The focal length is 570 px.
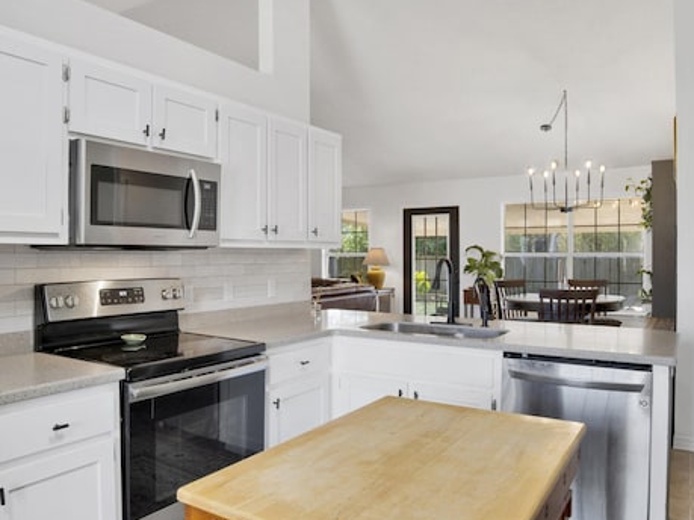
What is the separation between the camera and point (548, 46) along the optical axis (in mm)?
5028

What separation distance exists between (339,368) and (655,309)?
4.67 m

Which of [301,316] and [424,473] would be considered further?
[301,316]

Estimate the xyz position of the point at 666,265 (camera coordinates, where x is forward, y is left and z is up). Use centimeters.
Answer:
(633, -342, -6)

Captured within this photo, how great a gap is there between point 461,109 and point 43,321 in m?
5.26

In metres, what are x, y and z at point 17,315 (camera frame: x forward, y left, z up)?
(2.28, 1.37, -0.23)

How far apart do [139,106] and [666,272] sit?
5889 mm

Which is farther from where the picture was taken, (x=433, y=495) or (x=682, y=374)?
(x=682, y=374)

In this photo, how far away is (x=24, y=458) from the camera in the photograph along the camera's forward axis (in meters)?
1.69

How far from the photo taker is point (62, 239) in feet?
7.03

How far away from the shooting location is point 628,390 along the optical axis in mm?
2379

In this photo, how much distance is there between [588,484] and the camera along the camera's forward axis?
97.2 inches

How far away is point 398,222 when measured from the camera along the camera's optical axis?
9.19 meters

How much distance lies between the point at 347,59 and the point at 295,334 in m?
3.71

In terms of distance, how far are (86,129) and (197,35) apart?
10.5 ft

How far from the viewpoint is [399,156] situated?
801cm

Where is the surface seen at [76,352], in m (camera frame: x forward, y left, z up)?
(2.32, 1.13, -0.39)

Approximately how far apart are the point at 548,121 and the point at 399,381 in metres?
4.78

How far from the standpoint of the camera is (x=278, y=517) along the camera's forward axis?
100cm

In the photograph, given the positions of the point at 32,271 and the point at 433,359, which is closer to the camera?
the point at 32,271

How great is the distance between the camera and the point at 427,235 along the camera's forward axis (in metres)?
9.02

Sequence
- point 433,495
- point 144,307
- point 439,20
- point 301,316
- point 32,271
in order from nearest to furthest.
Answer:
point 433,495
point 32,271
point 144,307
point 301,316
point 439,20

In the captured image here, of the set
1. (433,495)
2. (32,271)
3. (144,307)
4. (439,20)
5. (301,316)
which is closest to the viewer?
(433,495)
